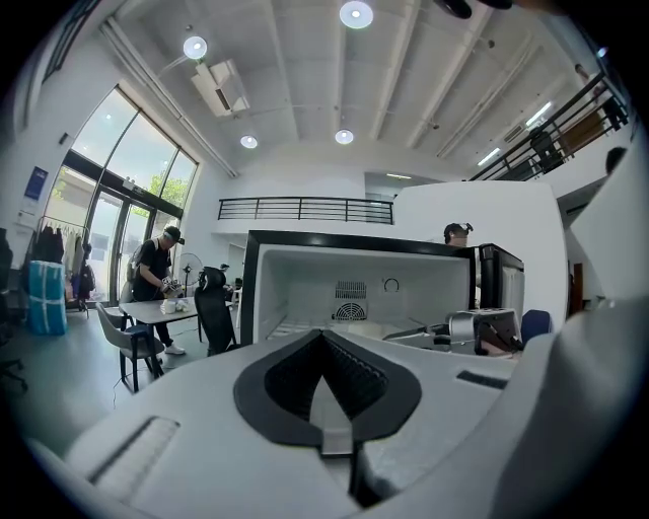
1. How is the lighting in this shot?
It is bright, with daylight from the tall windows and several ceiling lights on.
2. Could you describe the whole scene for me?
A fisheye view looks across a bright, high-ceilinged room with white walls, tall windows and a railed upper level. In front is an open, white-lined box-shaped appliance with a dark frame, with a pale gripper with dark padding below it. On the left, someone in a dark cap and dark clothes stands at a table with chairs around it.
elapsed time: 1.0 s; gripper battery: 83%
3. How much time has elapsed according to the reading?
1.0 s
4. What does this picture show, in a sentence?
It shows a wide-angle view from a gripper facing an open white-lined compartment in a large, airy room where people are working.
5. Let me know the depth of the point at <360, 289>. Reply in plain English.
I'd say 42 centimeters.
